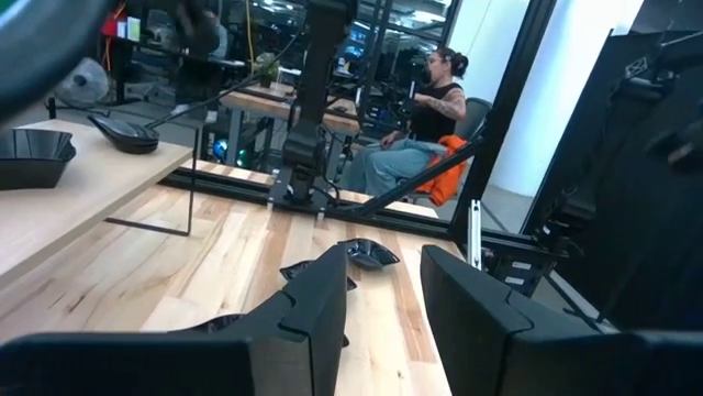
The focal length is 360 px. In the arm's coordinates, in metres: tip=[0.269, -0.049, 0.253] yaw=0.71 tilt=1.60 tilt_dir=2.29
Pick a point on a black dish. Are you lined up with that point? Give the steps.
Black dish: at (40, 163)
Where the gripper would land if it went straight down: below the image
Gap right in the image: about -0.279 m
Gap up in the image: about 0.207 m
Image right, in the arm's axes = (cos(yaw), sin(yaw)) = (cos(0.71), sin(0.71)) = (0.758, 0.652)
Image up, in the arm's axes = (-sin(yaw), cos(yaw)) = (-0.652, 0.758)
Move = gap right * image right + gap up * image up = -0.279 * (0.758, 0.652) + 0.207 * (-0.652, 0.758) = (-0.346, -0.025) m
Target = tip + move = (0.269, -0.049) + (-0.346, -0.025) = (-0.077, -0.074) m
Distance to move = sqrt((-0.346)^2 + (-0.025)^2) = 0.347 m
Lined up (within 0.02 m)? 0.347 >= 0.02, so no
